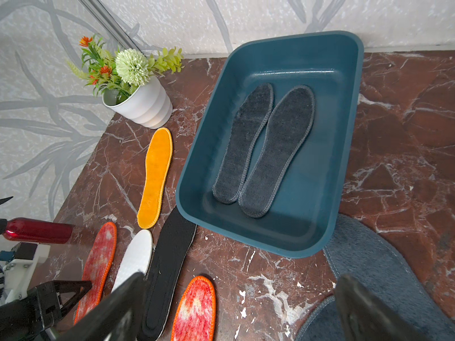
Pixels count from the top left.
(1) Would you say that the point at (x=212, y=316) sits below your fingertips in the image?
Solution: Yes.
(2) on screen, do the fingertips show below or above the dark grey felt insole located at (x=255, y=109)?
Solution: Below.
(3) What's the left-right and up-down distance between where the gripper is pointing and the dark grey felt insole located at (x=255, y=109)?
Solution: Right by 3.1 cm, up by 1.7 cm.
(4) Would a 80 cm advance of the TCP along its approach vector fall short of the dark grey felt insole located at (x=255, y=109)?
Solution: No.
